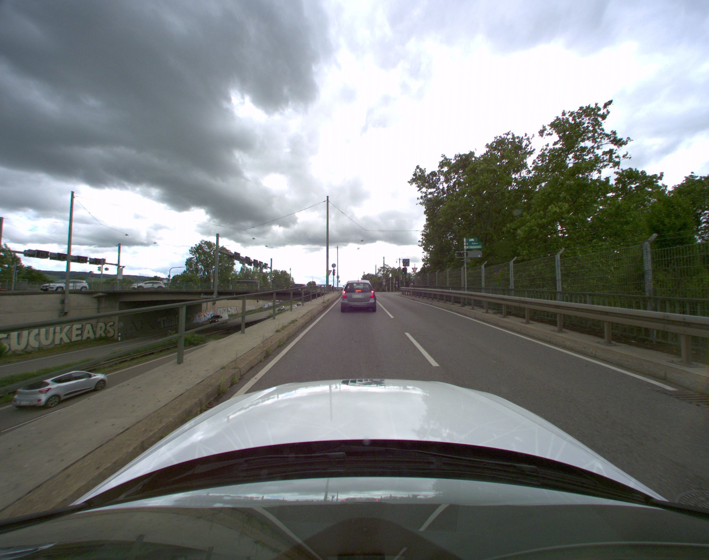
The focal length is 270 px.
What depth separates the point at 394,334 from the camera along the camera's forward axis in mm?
7359

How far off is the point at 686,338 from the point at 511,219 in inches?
575

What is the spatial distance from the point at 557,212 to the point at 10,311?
45975 millimetres

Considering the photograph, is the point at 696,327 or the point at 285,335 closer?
the point at 696,327

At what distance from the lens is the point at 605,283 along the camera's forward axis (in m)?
6.68

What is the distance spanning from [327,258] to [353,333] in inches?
987

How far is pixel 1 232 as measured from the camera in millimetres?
38428

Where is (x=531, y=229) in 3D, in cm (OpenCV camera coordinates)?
(823, -232, 1270)

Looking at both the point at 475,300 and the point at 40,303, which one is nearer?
the point at 475,300

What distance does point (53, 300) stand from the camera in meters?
29.9

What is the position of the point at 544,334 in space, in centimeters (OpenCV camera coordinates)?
(467, 139, 670)

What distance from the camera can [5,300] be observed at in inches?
1019

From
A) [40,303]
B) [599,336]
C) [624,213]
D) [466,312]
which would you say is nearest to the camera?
[599,336]

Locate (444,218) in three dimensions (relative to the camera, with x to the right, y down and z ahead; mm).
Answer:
(5491, -3832, 17066)

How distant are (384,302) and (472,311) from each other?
7.60 m

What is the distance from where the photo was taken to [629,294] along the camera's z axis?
18.9 feet

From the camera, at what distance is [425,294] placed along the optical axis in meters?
23.3

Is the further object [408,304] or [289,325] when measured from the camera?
[408,304]

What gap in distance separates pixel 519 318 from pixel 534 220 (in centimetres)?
599

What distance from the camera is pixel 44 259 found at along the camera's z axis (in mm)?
44402

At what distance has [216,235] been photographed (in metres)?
36.6

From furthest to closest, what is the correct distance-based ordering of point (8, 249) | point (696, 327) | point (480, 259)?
1. point (8, 249)
2. point (480, 259)
3. point (696, 327)

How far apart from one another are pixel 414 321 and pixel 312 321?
3751 millimetres
